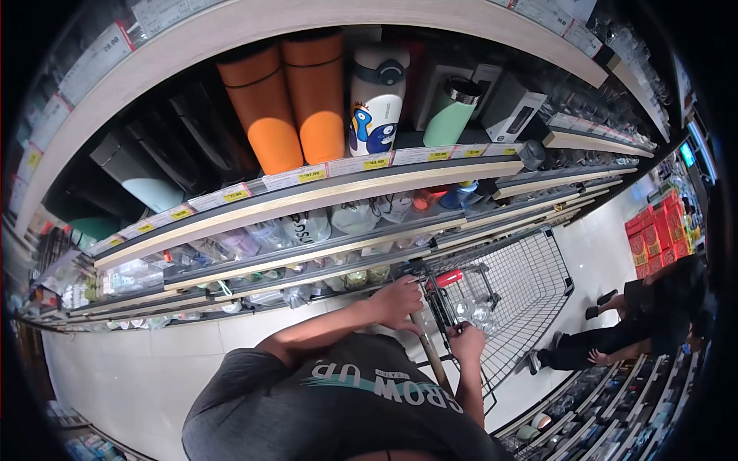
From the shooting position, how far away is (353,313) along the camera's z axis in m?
0.477

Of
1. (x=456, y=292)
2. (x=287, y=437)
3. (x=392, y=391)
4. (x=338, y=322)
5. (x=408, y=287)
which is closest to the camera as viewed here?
(x=287, y=437)

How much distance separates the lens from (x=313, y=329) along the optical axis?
434mm

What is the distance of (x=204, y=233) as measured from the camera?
33.2cm

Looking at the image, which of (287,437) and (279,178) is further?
(279,178)

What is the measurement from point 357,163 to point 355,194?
0.160 ft

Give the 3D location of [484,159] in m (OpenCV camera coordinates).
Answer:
(0.227, -0.151, 0.386)

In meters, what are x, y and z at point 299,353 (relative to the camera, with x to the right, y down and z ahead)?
(-0.111, 0.197, 0.367)

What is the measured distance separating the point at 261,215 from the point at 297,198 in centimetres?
6.3

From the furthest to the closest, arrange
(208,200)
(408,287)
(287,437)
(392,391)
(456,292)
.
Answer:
1. (456,292)
2. (408,287)
3. (208,200)
4. (392,391)
5. (287,437)

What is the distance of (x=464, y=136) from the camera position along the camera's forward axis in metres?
0.464

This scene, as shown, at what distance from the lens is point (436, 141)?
1.156 feet

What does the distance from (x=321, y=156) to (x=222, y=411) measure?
0.342m

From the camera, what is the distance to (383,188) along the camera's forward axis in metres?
0.356

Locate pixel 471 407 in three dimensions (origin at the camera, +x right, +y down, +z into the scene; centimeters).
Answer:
(23.4, 36.4, 37.8)

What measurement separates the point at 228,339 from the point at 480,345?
157.2 centimetres

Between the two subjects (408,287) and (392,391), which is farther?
(408,287)

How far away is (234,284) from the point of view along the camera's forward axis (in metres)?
0.900

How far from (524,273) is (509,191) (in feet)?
2.652

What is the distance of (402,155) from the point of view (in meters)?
0.336

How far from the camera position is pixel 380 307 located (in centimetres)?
48.4

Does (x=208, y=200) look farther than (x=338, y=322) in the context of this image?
No

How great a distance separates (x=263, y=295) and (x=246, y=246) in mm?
596
